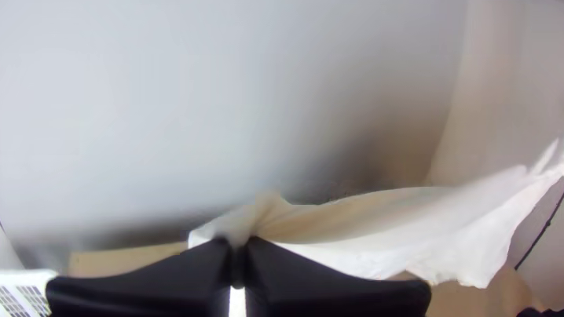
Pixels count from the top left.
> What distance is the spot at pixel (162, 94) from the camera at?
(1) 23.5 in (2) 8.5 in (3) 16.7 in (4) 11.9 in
1
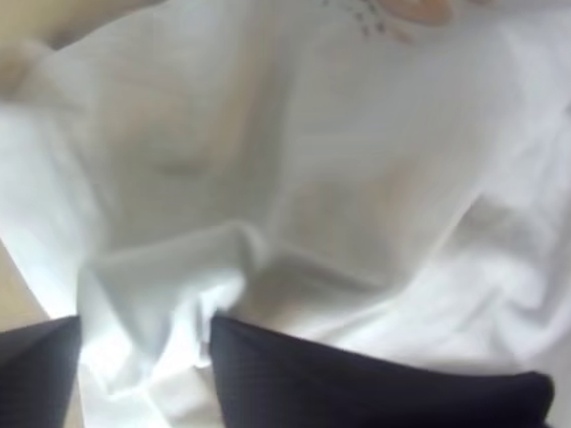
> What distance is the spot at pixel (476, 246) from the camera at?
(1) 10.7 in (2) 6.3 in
2
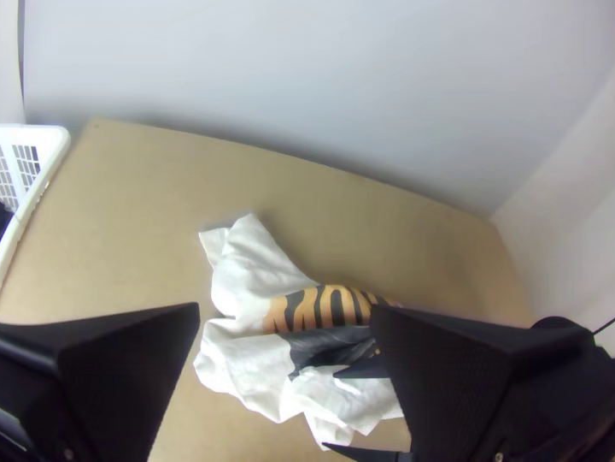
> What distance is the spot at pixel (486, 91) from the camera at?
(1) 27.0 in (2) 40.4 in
1
